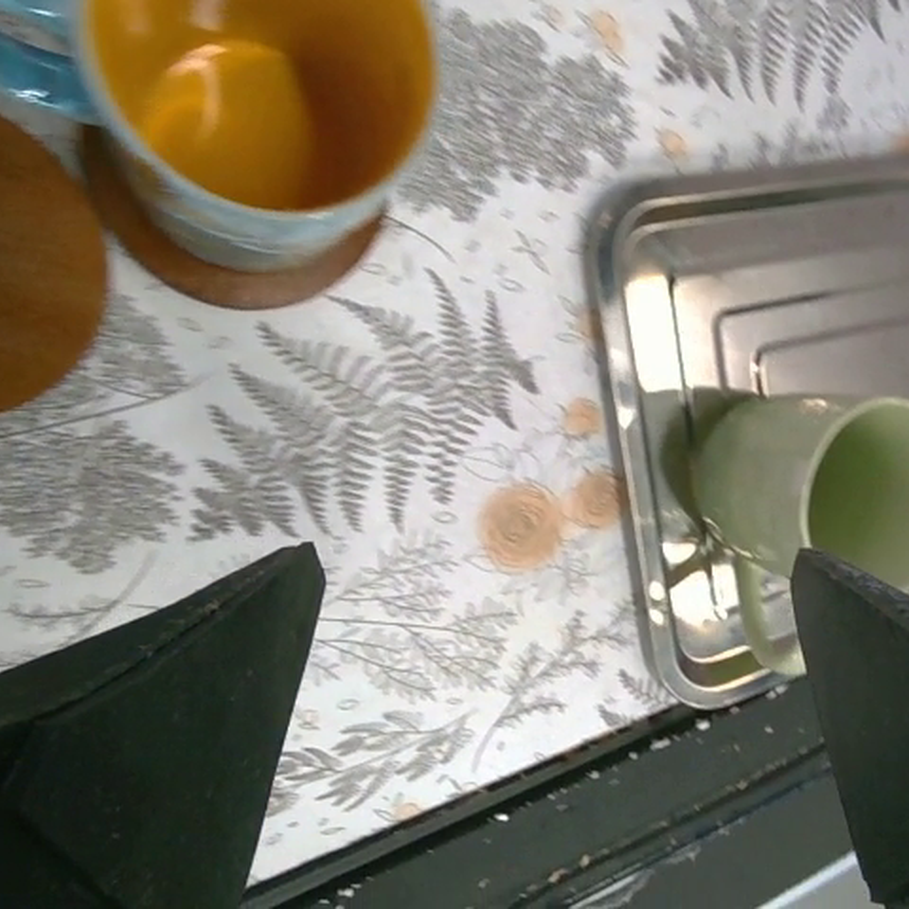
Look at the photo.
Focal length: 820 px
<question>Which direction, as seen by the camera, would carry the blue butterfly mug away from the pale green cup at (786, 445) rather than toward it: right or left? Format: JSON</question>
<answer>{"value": "left"}</answer>
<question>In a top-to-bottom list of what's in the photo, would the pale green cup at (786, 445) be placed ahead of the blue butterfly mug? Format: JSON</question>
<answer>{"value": "no"}</answer>
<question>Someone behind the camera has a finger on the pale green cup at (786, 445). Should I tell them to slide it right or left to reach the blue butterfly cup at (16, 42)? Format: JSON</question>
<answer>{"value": "left"}</answer>
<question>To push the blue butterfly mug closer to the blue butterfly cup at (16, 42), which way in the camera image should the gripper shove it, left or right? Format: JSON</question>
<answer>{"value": "left"}</answer>
